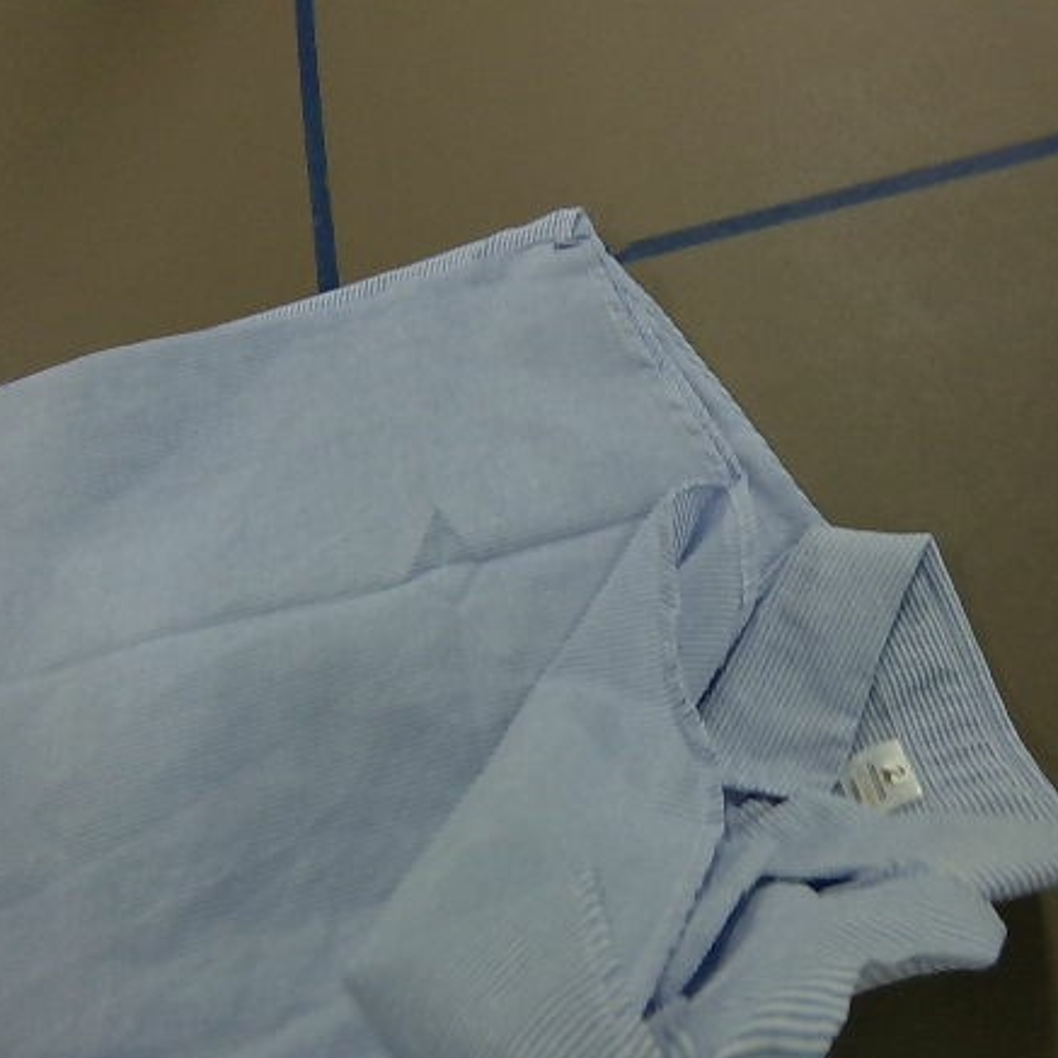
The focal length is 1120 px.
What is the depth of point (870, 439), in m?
0.433
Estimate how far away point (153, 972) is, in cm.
39.8
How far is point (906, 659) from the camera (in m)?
0.394
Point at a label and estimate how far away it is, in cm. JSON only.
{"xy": [882, 780], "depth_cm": 38.1}
